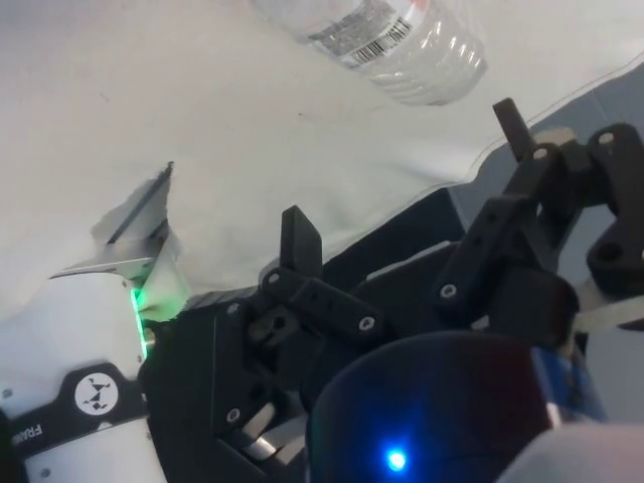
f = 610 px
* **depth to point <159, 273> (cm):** 60.9
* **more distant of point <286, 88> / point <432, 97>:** point <286, 88>
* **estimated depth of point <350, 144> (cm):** 54.8
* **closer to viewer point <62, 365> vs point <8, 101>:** point <8, 101>
